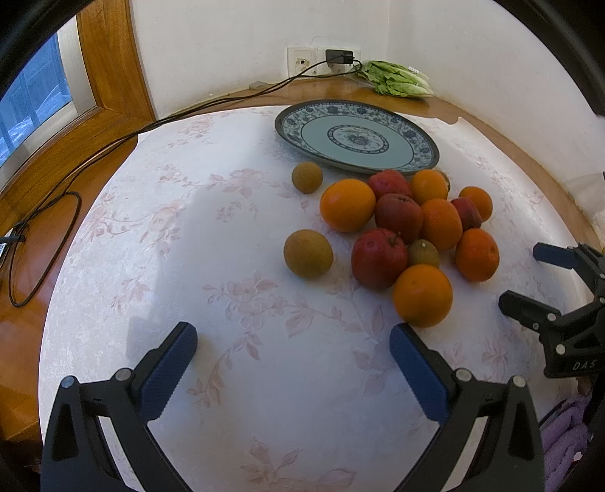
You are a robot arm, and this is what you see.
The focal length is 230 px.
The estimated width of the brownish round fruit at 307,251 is 24 millimetres.
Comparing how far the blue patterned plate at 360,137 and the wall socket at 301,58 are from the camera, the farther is the wall socket.
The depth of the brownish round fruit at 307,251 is 115 millimetres.
